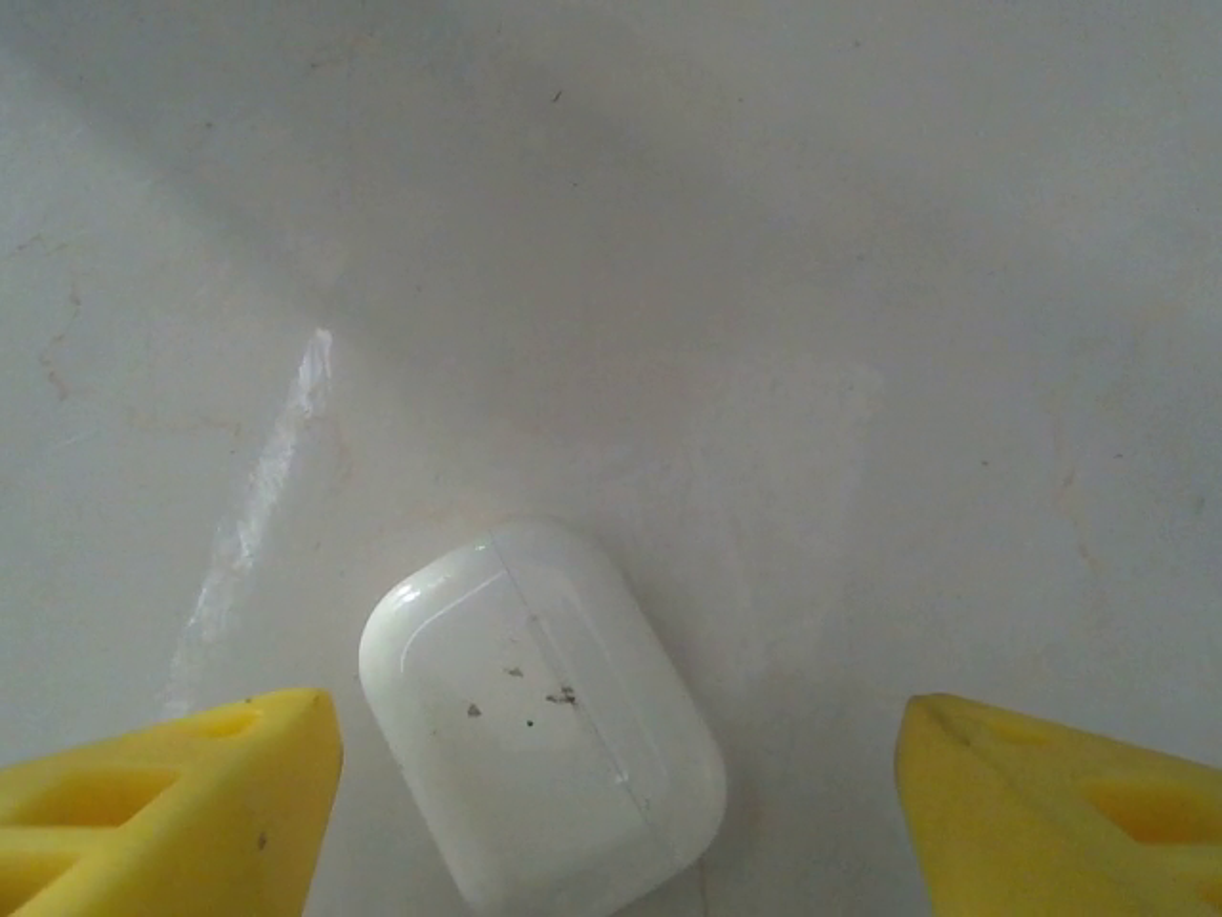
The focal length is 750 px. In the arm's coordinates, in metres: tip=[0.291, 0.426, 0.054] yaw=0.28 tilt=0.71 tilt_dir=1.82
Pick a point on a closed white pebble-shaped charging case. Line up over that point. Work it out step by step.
Closed white pebble-shaped charging case: at (543, 717)
Going straight down, the gripper lands at: (609, 705)
Offset right in the image: about -0.011 m
Offset up in the image: about -0.002 m
Image right, in the arm's axes = (cos(yaw), sin(yaw)) = (cos(0.28), sin(0.28)) = (0.961, 0.276)
Image up, in the arm's axes = (-sin(yaw), cos(yaw)) = (-0.276, 0.961)
Move = offset right * image right + offset up * image up = -0.011 * (0.961, 0.276) + (-0.002) * (-0.276, 0.961) = (-0.010, -0.005) m
Target = tip + move = (0.291, 0.426) + (-0.010, -0.005) = (0.281, 0.421) m
Distance to move = sqrt((-0.010)^2 + (-0.005)^2) = 0.011 m
Lined up to begin with (within 0.02 m)? 0.011 < 0.02, so yes
